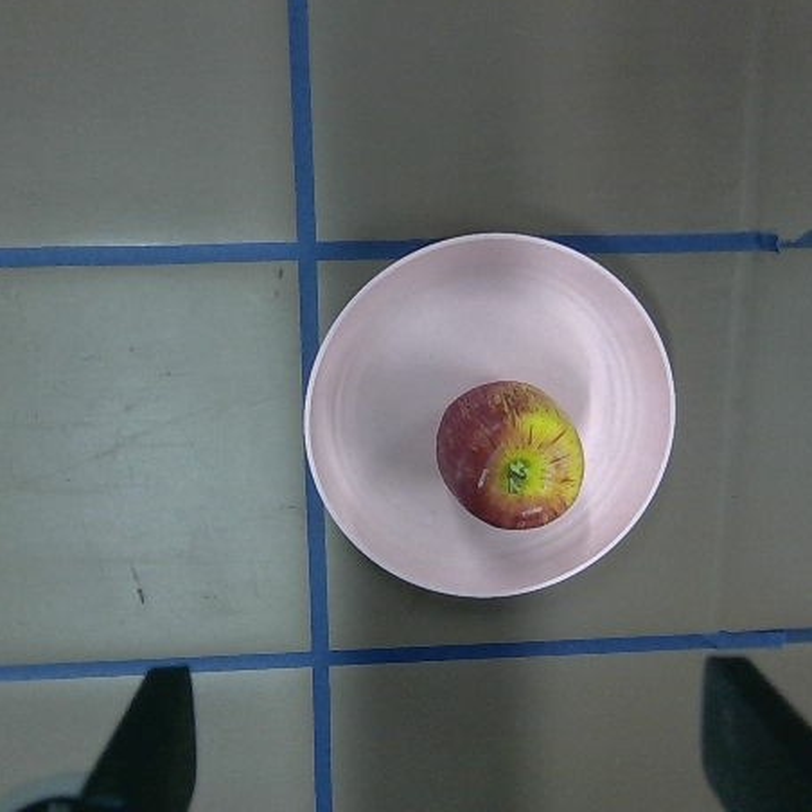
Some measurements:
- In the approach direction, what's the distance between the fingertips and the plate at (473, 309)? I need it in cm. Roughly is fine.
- I'd say 30 centimeters.
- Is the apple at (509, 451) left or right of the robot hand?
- For the apple at (509, 451), it's right.
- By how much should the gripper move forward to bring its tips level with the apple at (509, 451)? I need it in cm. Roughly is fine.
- 24 centimeters along the approach axis.
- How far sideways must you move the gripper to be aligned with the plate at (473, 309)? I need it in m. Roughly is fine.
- Probably 0.04 meters to the right.
